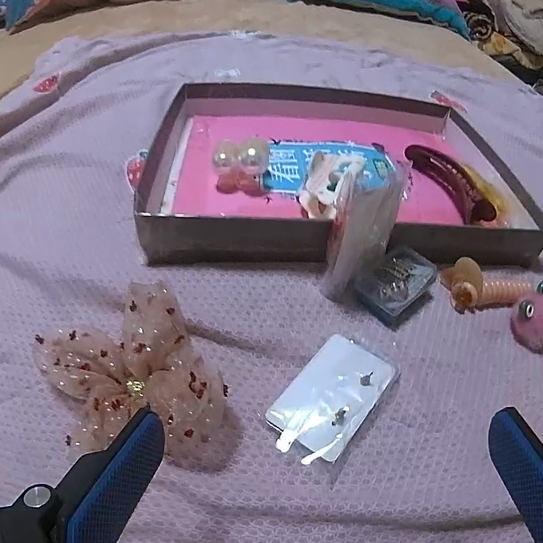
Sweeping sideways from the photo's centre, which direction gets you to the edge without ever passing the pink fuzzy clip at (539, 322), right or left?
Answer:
left
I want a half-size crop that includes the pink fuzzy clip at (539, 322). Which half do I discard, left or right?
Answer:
left
